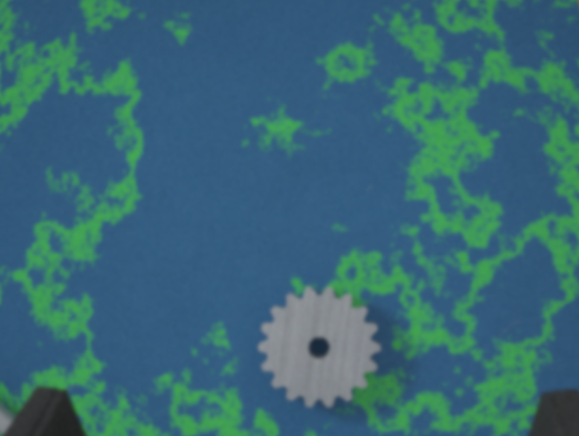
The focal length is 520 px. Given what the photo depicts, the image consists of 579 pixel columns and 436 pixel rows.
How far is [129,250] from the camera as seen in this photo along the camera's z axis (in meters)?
0.201

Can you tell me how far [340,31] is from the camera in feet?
0.673

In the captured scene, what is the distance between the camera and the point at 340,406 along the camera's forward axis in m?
0.185

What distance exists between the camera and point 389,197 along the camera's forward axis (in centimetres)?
19.4

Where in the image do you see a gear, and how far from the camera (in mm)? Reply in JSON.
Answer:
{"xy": [310, 367], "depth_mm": 180}

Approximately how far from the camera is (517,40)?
0.198 m

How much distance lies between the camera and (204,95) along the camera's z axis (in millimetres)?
206
